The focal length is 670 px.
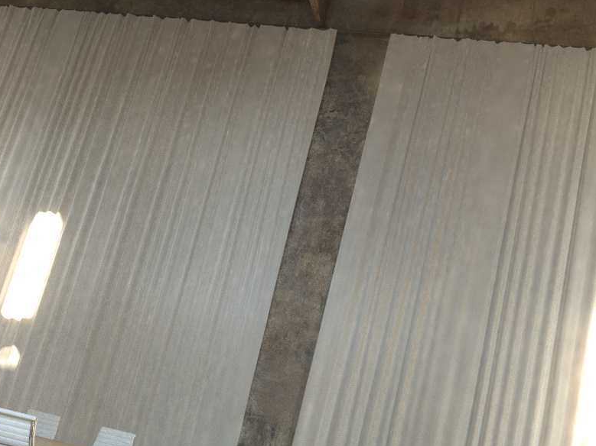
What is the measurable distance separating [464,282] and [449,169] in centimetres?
193

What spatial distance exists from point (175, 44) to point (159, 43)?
35cm

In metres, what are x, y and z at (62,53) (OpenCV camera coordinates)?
(-4.61, -3.28, 13.86)

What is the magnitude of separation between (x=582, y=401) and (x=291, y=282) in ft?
16.0

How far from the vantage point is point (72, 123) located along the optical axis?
13205 millimetres

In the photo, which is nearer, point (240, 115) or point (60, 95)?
point (240, 115)

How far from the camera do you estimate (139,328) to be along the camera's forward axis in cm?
1127

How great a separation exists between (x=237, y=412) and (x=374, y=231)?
3695mm

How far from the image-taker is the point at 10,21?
14475mm

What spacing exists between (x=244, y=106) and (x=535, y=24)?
527cm

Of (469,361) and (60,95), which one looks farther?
(60,95)

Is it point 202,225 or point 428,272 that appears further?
point 202,225

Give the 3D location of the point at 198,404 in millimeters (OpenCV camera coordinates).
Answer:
(-1604, 2911, 10593)

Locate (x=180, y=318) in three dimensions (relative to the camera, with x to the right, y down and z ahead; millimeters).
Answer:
(-1956, 1603, 11187)

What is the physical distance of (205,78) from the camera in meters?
12.9

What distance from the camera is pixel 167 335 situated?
11.0 m

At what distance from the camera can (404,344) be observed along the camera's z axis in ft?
33.6

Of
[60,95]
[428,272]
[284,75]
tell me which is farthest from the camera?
[60,95]

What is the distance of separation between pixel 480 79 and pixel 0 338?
30.9ft

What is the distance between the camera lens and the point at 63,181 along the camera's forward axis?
41.8 ft

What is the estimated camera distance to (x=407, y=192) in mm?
11172

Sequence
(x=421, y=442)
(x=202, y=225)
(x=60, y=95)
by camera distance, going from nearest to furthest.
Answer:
(x=421, y=442)
(x=202, y=225)
(x=60, y=95)

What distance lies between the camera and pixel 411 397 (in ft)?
32.5
